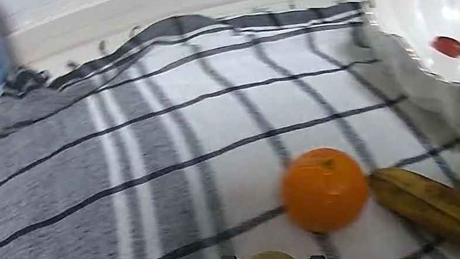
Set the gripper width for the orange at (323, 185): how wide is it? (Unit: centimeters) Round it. about 5 centimetres
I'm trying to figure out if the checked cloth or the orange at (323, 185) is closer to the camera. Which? the orange
